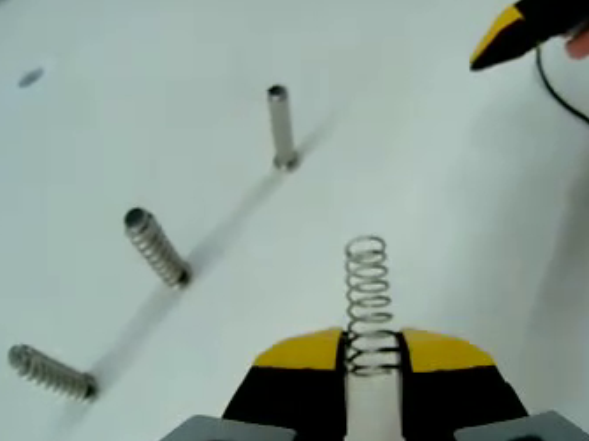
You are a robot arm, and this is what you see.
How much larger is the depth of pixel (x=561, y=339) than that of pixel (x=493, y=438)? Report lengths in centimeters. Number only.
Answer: 10.3
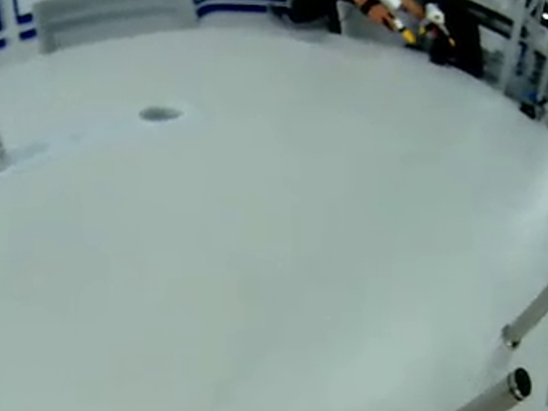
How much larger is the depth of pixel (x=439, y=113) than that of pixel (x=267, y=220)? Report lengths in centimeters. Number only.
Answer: 31.3
